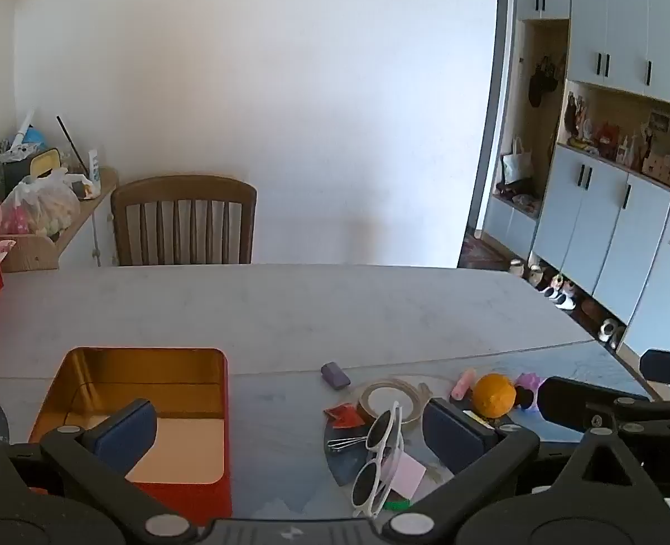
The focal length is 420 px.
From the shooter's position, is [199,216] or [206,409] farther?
[199,216]

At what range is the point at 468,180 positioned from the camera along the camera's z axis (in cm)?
153.3

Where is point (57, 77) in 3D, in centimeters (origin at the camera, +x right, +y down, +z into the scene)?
(-82.7, -62.7, 97.6)

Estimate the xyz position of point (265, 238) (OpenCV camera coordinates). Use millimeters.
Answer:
(-236, -117, 1419)

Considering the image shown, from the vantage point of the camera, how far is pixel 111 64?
1.020 m

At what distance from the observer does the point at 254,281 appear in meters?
0.706

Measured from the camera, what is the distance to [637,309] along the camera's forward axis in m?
1.865

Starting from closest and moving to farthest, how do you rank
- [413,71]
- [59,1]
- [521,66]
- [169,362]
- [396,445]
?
[396,445]
[169,362]
[59,1]
[413,71]
[521,66]

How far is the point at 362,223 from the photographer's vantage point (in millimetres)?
1494

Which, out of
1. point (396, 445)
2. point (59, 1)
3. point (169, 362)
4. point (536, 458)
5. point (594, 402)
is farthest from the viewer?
point (59, 1)

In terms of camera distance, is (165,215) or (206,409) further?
(165,215)

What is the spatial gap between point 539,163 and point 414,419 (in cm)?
310.0

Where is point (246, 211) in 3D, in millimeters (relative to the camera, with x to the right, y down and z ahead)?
(-266, -186, 1242)

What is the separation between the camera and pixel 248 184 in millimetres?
1226

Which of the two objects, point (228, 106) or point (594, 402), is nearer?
point (594, 402)

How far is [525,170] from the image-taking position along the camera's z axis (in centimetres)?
303.8

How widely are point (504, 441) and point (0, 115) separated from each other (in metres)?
1.331

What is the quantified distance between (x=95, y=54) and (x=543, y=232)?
2.721 metres

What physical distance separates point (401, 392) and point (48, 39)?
4.422 feet

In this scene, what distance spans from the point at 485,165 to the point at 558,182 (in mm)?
750

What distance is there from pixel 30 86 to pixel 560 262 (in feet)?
9.558

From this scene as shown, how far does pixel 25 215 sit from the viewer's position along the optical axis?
65.5 cm

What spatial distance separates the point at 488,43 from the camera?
1.290 metres
